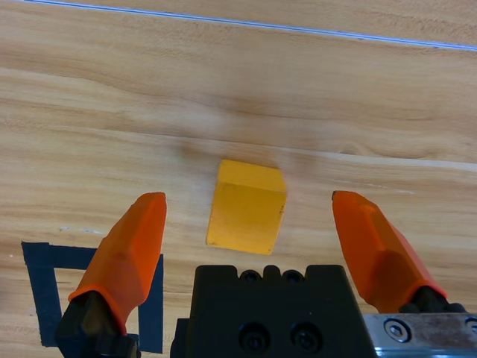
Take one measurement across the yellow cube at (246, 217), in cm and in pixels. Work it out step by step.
Real size ≈ 5.3 cm
Edge pixels: (240, 251), (256, 165)
Size in pixels = √((256 − 240)² + (251 − 165)²) = 87 px
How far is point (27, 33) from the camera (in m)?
0.160
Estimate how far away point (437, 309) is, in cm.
8.3
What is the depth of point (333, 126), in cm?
17.9
